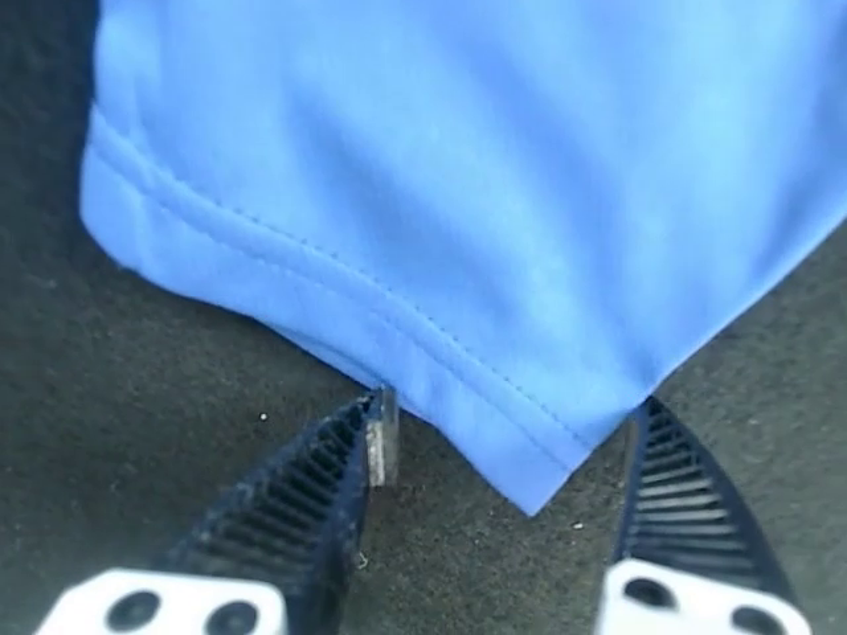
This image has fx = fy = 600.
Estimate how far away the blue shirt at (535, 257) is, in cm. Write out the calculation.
True size: about 13.0 cm
Endpoints: (113, 257), (803, 257)
Apparent size = 803 - 113 = 690 px
Distance = focal length * true size / apparent size = 600 * 13.0 / 690 = 11.3 cm
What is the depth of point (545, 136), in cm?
10.9
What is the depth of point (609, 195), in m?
0.111
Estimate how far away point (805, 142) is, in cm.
10.6
